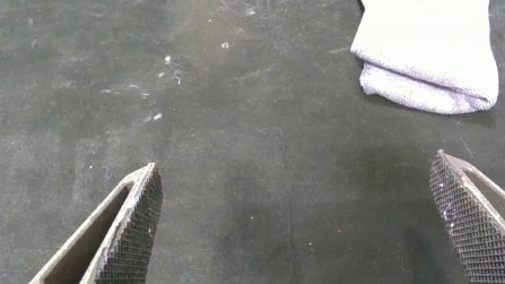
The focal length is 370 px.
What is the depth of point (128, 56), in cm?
25.5
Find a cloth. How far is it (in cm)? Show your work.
Pixel: (423, 48)
Edge pixels: (351, 47), (489, 47)
Apparent size = 489 - 351 = 138 px
Actual size ≈ 8.3 cm
Depth = focal length * actual size / apparent size = 370 * 8.3 / 138 = 22.3 cm
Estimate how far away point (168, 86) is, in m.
0.241
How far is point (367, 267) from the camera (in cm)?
18.7
